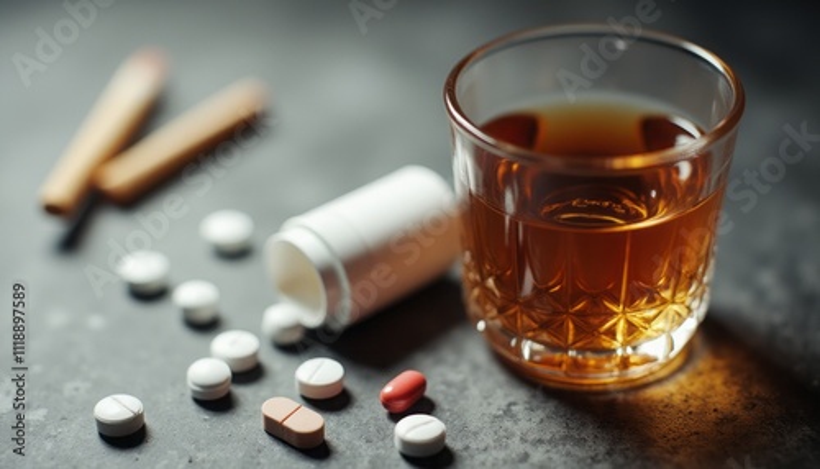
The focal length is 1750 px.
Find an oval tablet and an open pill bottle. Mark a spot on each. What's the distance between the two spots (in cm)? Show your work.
Oval tablet: at (292, 422), depth ≈ 43.3 cm
Open pill bottle: at (366, 248), depth ≈ 46.3 cm
Difference across the image ≈ 4.6 cm
Depth difference = 46.3 − 43.3 = 3.0 cm
Total distance = √(difference across the image² + depth difference²) = √(4.6² + 3.0²) = 5.5 cm
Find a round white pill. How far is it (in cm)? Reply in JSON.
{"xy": [228, 232], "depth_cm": 50.0}
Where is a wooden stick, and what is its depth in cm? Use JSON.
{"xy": [179, 141], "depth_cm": 53.8}
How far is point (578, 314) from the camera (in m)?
0.436
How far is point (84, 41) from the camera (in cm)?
60.1
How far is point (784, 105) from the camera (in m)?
0.548
